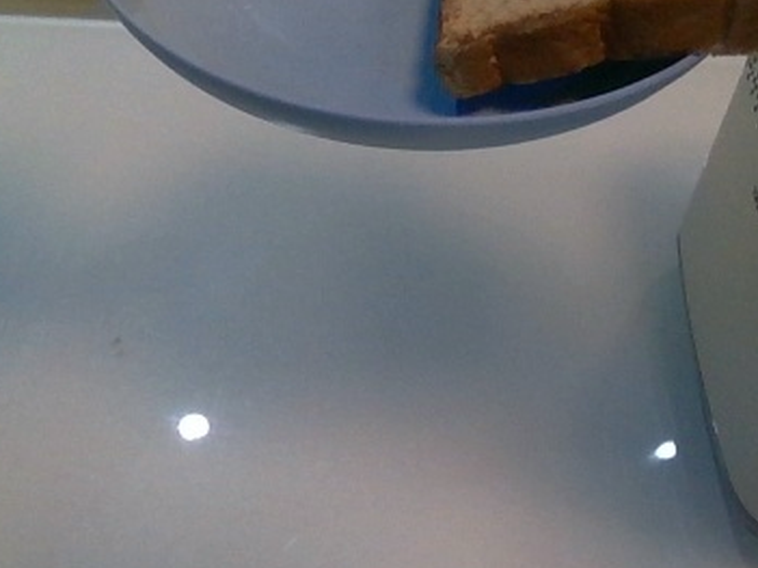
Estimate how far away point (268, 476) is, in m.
0.460
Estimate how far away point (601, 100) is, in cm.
20.0
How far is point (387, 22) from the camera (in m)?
0.249
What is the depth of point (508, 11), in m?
0.212
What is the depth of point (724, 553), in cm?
43.1
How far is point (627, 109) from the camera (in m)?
0.205
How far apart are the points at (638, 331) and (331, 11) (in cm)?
34.4
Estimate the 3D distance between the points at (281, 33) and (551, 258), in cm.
35.2
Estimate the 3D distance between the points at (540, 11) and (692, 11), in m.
0.035
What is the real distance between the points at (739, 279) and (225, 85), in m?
0.401
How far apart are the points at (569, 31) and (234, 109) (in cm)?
8.6
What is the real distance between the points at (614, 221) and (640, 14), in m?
0.416
